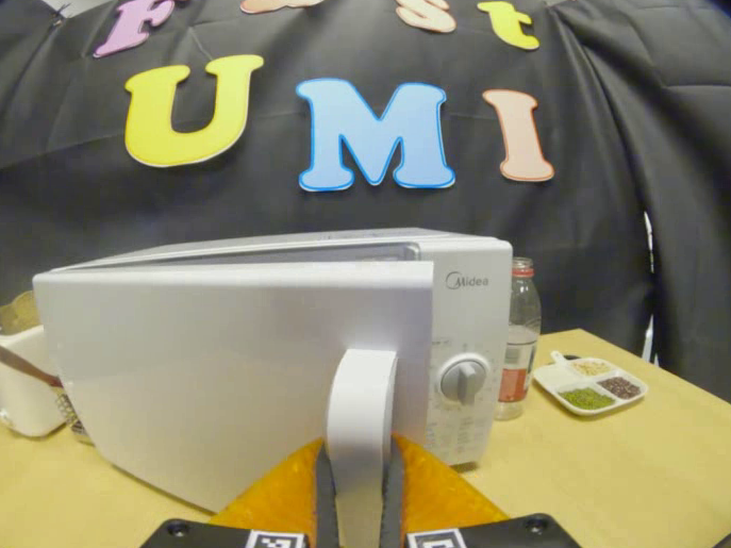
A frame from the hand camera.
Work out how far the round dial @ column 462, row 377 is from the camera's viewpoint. approximately 267 mm
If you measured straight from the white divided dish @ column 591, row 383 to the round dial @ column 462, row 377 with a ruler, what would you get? approximately 346 mm
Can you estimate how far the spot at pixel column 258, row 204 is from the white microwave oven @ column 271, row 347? approximately 599 mm
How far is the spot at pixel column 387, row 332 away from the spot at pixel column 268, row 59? approximately 857 mm
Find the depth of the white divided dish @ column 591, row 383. approximately 436 mm
